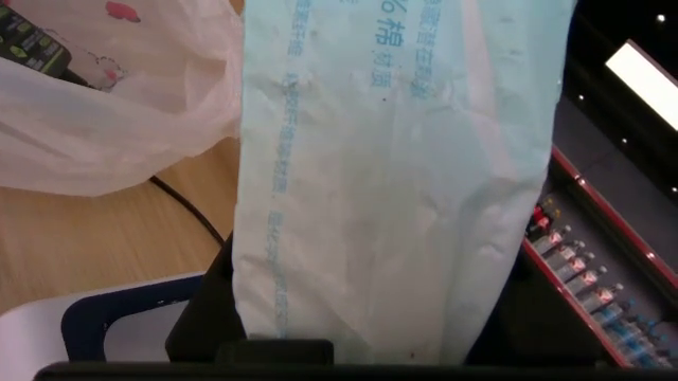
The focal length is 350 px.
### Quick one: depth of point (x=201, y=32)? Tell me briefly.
The camera depth at point (x=201, y=32) is 31.2 cm.

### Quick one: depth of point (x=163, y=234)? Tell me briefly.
The camera depth at point (x=163, y=234) is 27.5 cm.

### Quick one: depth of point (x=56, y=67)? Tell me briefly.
The camera depth at point (x=56, y=67) is 24.1 cm.

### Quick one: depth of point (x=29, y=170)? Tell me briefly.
The camera depth at point (x=29, y=170) is 17.5 cm.

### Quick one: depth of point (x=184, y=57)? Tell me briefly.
The camera depth at point (x=184, y=57) is 34.2 cm.

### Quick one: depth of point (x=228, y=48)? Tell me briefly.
The camera depth at point (x=228, y=48) is 30.9 cm.

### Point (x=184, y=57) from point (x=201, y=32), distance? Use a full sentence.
The vector from point (x=184, y=57) to point (x=201, y=32) has a length of 4.3 cm.

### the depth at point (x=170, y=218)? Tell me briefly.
The camera sees point (x=170, y=218) at a depth of 29.3 cm.

